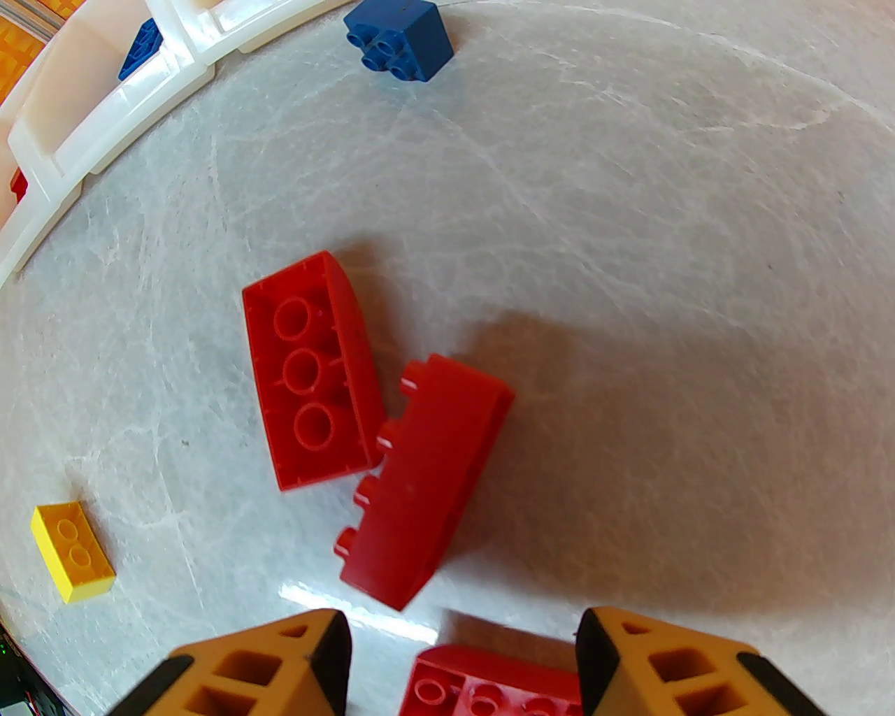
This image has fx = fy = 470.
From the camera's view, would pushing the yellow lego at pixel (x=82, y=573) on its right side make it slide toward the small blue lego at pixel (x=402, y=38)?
No

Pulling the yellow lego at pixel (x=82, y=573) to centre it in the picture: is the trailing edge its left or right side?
Left

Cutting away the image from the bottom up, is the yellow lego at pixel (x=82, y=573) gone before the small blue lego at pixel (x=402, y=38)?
Yes

